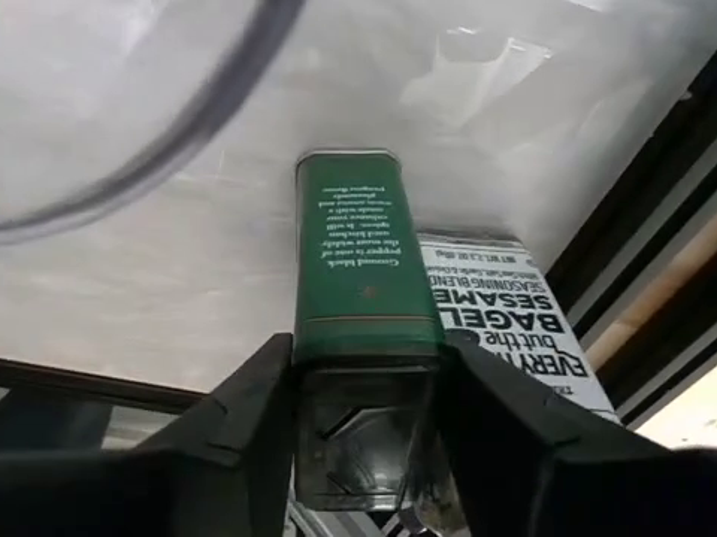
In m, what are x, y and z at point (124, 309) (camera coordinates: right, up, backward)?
(-0.098, -0.017, -0.195)

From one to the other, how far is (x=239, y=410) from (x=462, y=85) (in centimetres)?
11.7

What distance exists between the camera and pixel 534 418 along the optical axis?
2.68 inches

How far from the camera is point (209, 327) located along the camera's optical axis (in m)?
0.21

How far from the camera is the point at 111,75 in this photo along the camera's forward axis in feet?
0.44

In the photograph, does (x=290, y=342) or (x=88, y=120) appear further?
(x=88, y=120)

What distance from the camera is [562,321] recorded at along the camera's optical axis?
0.495 ft

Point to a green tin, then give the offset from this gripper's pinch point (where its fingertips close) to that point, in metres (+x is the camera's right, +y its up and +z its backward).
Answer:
(356,257), offset (-0.002, 0.021, 0.001)

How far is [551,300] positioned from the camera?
0.518 ft

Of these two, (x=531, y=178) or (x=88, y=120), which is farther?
(x=531, y=178)

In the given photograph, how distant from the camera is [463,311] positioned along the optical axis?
0.15 metres

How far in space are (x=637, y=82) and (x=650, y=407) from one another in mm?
160

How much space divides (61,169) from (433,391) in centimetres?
13.9

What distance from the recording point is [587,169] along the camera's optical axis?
0.548 ft

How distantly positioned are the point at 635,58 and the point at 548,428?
0.411 ft

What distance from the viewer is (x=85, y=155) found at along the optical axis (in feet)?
0.49

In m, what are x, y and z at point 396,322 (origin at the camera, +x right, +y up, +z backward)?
(0.007, -0.011, -0.094)

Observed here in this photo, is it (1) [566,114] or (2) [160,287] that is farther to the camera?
(2) [160,287]
